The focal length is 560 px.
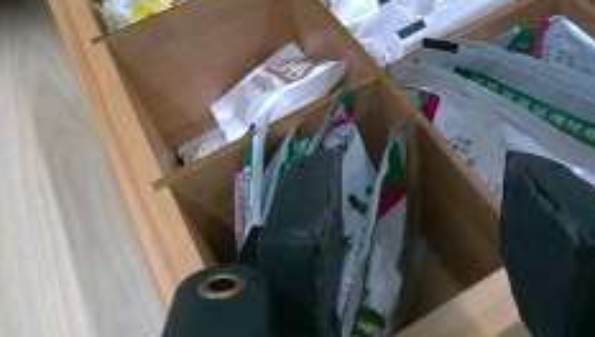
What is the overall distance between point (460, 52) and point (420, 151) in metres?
0.031

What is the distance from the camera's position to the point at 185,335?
6.3 cm

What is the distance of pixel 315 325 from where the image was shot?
74 millimetres

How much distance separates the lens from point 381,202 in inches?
5.72

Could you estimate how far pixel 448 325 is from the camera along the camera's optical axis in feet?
0.384

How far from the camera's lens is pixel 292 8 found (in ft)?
0.716

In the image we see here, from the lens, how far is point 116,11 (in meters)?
0.232

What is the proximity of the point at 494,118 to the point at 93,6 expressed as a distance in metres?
0.155

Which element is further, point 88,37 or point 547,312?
point 88,37

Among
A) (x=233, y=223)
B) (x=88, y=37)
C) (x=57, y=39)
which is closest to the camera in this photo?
(x=233, y=223)

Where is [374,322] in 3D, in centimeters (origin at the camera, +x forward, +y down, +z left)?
(15.1, 4.2, -2.1)

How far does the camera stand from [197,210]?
16.6 centimetres

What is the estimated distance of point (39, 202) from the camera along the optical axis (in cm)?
25.7

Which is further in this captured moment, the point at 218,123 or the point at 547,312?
the point at 218,123

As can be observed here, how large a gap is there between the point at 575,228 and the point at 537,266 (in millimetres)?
12

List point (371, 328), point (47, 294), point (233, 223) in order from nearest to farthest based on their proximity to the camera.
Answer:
point (371, 328), point (233, 223), point (47, 294)

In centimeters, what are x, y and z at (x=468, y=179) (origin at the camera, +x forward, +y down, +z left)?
(13.5, 0.3, -4.3)

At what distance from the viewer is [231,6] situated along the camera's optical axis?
8.16 inches

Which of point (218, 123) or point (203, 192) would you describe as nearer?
point (203, 192)

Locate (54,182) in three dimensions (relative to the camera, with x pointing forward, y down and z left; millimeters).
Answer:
(263, 6, 106)

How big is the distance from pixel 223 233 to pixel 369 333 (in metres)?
0.057

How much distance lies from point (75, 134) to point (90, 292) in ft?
0.283

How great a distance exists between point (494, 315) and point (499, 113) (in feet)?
0.196
